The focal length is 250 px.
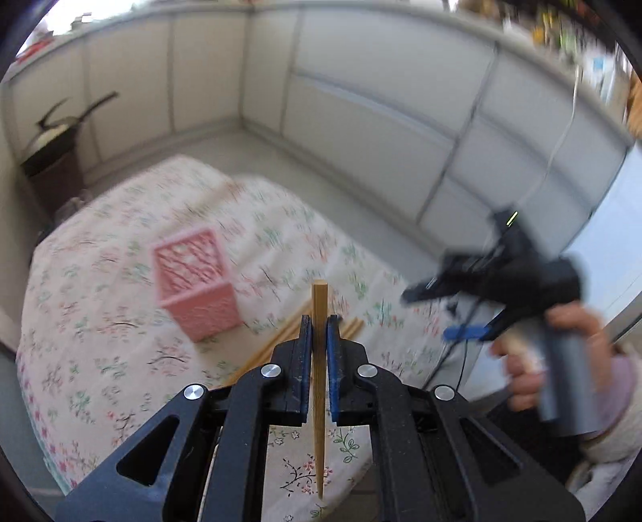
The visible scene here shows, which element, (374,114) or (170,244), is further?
(374,114)

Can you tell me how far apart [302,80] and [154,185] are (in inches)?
28.88

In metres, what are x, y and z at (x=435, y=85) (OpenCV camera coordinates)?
(0.313, -0.483, 0.496)

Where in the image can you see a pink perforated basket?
[193, 281]

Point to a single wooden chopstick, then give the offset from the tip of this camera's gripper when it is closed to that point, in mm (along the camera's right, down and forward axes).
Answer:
(320, 296), offset (0, -19, -20)

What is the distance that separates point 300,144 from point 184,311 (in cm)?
96.7

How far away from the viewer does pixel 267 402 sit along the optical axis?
6.8 cm

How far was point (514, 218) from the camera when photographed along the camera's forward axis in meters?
0.173

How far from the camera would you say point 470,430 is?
50 millimetres

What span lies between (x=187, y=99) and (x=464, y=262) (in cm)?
130.6

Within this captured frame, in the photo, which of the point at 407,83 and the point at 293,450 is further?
the point at 407,83

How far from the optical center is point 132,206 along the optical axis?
1.180ft

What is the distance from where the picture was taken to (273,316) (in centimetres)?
29.7

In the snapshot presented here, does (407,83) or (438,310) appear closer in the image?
(438,310)

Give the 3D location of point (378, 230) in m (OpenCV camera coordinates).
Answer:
(0.205, -0.113, 0.864)

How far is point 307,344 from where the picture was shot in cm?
9.9

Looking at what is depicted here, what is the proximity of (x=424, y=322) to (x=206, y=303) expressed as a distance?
28.7 cm

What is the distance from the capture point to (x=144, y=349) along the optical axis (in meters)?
0.228

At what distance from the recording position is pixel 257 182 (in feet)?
1.563

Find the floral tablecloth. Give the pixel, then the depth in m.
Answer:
[120,361], 0.208 m
